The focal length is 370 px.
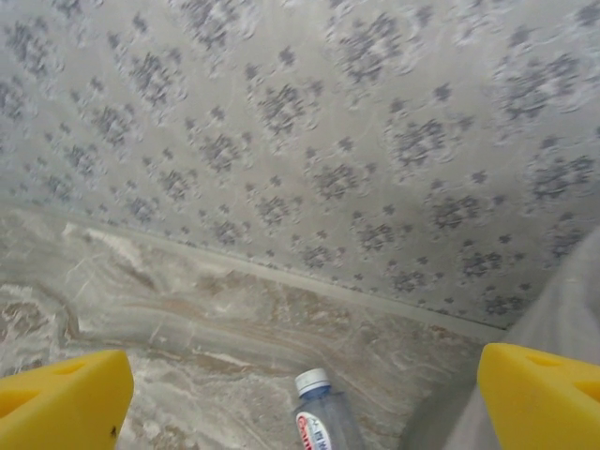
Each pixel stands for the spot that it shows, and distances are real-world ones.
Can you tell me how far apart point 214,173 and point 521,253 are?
32.3 centimetres

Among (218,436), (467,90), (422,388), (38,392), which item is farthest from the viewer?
(422,388)

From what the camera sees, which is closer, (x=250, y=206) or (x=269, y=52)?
(x=269, y=52)

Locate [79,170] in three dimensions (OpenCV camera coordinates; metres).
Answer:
(-0.263, -0.066, 0.431)

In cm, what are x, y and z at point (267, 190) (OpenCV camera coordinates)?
(-3.5, -3.6, 38.2)

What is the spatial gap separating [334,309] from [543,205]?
24.7cm

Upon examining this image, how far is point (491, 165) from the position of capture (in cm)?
29.7

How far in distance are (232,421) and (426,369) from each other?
219 mm

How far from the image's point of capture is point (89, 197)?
0.468 m

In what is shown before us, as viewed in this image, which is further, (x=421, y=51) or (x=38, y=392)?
(x=421, y=51)

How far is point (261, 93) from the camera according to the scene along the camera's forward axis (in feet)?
0.975

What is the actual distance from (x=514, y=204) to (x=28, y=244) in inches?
21.61

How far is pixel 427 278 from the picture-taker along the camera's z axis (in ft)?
1.416

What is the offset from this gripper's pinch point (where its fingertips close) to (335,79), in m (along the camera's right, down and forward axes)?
(0.024, -0.145, 0.179)

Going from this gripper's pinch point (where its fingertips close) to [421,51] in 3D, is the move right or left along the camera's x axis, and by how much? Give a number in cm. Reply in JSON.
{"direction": "right", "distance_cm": 7.9}

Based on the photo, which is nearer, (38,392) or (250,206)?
(38,392)

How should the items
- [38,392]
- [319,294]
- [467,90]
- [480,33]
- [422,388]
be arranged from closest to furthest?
[38,392] < [480,33] < [467,90] < [422,388] < [319,294]

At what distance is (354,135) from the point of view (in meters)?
0.306

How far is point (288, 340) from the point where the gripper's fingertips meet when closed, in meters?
0.338

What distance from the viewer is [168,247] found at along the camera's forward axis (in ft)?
1.560

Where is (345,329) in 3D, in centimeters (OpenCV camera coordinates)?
(5.2, 12.3, 43.4)

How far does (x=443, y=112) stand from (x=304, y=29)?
11.8cm

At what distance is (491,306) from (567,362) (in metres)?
0.409

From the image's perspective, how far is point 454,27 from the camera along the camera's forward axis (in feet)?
0.750

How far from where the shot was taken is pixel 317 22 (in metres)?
0.246

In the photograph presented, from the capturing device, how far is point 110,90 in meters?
0.330

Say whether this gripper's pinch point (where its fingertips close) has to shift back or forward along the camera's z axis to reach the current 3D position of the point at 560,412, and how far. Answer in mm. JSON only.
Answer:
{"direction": "back", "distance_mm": 27}
